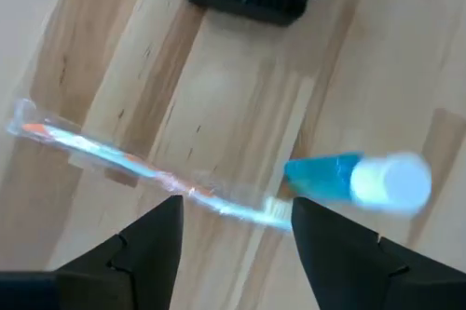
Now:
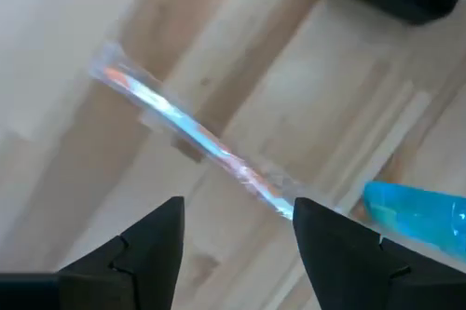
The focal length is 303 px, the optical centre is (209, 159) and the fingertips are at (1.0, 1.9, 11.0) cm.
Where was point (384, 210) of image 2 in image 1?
[304, 181]
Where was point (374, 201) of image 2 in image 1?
[294, 177]
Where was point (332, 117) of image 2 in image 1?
[239, 117]
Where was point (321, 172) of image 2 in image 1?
[243, 166]
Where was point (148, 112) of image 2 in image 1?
[76, 154]
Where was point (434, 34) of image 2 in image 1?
[301, 31]
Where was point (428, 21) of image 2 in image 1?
[293, 21]
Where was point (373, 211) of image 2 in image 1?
[296, 186]
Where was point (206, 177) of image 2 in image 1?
[144, 197]
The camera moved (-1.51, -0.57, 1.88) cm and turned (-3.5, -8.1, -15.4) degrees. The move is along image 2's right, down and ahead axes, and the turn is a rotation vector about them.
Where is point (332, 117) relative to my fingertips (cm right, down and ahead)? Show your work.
In image 1: (239, 117)
Lens distortion: small
Without the rotation = (239, 117) rotated by (3.5, 8.1, 15.4) degrees = (296, 112)
Parallax in x = 296 - 332 = -36 px
Pixels from centre = 296 - 209 = 87 px
Depth = (focal length · move right - pixels from centre · move ahead) / parallax = (303 · (-1.51) - 87 · 1.88) / (-36) = (-457.53 - 163.56) / (-36) = -621.09 / (-36) = 17.3 cm
Right of the camera = (x - centre x) · depth / focal length = (332 - 209) · 17.3 / 303 = 7.0 cm
Down from the camera = (y - centre y) · depth / focal length = (117 - 159) · 17.3 / 303 = -2.4 cm
From the fingertips = (right, down, depth) - fingertips = (7.0, -2.4, 17.3) - (1.0, 1.9, 11.0) = (6.0, -4.3, 6.3) cm
Would the fingertips close on that exact spot? no
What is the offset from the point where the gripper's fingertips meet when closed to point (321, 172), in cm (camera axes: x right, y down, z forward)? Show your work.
In image 1: (243, 166)
Lens distortion: small
Without the rotation = (243, 166) rotated by (3.5, 8.1, 15.4) degrees = (286, 162)
Parallax in x = 286 - 321 = -35 px
Pixels from centre = 286 - 209 = 77 px
Depth = (focal length · move right - pixels from centre · move ahead) / parallax = (303 · (-1.51) - 77 · 1.88) / (-35) = (-457.53 - 144.76) / (-35) = -602.29 / (-35) = 17.2 cm
Right of the camera = (x - centre x) · depth / focal length = (321 - 209) · 17.2 / 303 = 6.4 cm
Down from the camera = (y - centre y) · depth / focal length = (172 - 159) · 17.2 / 303 = 0.7 cm
From the fingertips = (right, down, depth) - fingertips = (6.4, 0.7, 17.2) - (1.0, 1.9, 11.0) = (5.4, -1.2, 6.2) cm
Would the fingertips close on that exact spot? no
